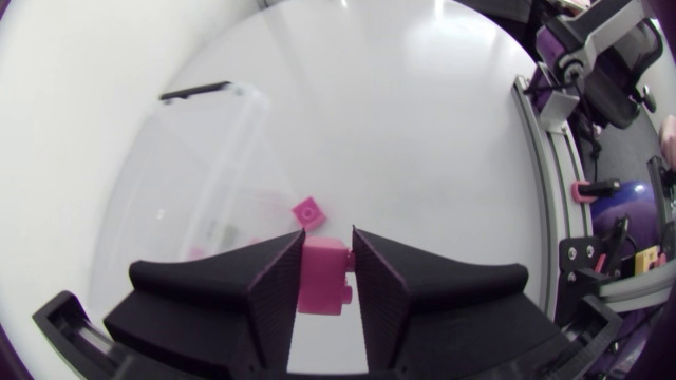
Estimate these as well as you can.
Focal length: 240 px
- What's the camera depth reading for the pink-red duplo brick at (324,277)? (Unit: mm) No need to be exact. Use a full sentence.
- The camera sees the pink-red duplo brick at (324,277) at a depth of 84 millimeters.
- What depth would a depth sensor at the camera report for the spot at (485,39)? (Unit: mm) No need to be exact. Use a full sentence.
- The spot at (485,39) lies at roughly 391 millimeters from the camera.
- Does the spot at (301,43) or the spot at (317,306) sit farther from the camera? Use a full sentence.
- From the camera's viewpoint, the farther of the spot at (301,43) and the spot at (317,306) is the spot at (301,43).
